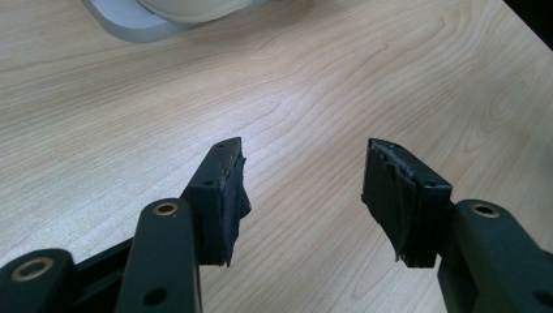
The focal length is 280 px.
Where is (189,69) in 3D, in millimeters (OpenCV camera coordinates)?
(-60, -60, 194)

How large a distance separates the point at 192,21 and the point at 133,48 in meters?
0.042

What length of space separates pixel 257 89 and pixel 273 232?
103 mm

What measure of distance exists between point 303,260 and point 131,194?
4.08 inches

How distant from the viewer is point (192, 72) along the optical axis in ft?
0.636

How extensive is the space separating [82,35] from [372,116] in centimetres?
21.6

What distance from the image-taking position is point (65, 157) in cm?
14.6

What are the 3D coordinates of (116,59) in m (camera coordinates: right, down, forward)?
(-0.101, -0.062, 0.178)

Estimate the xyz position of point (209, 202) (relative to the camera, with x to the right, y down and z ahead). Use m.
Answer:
(-0.017, 0.012, 0.073)

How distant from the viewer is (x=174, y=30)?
19.9 centimetres

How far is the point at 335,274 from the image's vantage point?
172 mm

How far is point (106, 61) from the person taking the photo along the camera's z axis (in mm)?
175

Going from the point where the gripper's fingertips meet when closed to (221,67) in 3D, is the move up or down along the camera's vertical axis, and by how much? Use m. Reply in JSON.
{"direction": "up", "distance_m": 0.067}

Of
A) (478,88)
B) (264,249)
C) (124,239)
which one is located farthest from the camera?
(478,88)

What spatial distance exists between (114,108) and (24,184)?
0.057m

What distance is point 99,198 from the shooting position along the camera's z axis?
14.4 cm

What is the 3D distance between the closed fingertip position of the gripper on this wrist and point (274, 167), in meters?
0.076

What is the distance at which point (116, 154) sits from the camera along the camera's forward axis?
6.11 inches

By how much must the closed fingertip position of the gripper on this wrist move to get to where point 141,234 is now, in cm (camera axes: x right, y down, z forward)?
(-3.9, 1.5, -5.1)

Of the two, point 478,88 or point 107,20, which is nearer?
point 107,20

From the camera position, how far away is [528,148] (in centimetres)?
30.9

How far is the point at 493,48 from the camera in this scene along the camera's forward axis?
0.377 meters

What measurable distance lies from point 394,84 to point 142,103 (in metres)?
0.220

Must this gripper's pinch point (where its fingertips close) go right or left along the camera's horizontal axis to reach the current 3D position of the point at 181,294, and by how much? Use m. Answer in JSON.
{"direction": "left", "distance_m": 0.026}

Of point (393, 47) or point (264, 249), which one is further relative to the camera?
point (393, 47)

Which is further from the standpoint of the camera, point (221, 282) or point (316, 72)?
point (316, 72)

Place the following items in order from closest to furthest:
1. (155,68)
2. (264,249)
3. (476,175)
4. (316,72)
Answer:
(264,249), (155,68), (316,72), (476,175)
